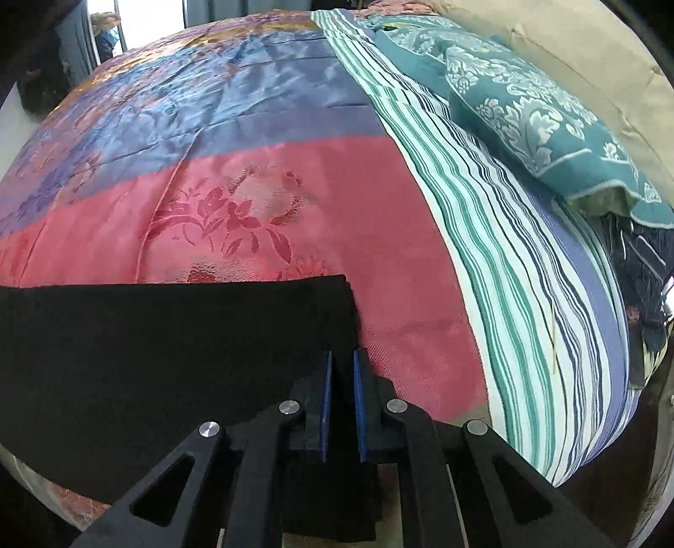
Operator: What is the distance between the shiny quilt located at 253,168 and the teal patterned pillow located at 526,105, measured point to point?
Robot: 28.3 cm.
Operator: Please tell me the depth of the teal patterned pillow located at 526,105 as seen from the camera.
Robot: 16.4 cm.
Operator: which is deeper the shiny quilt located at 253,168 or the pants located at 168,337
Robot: The shiny quilt.
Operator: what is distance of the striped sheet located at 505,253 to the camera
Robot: 17.1 cm.
